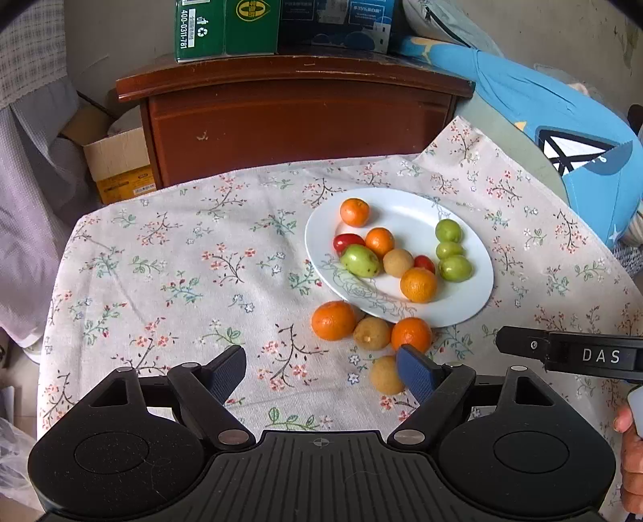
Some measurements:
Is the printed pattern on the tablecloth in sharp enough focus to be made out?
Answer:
Yes, the printed pattern is clear enough to be made out.
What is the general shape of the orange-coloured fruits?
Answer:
Round
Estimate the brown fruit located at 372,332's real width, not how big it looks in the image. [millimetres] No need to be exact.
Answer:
~28mm.
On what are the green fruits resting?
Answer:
On the white plate
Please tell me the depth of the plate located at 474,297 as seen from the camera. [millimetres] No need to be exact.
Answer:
~265mm.
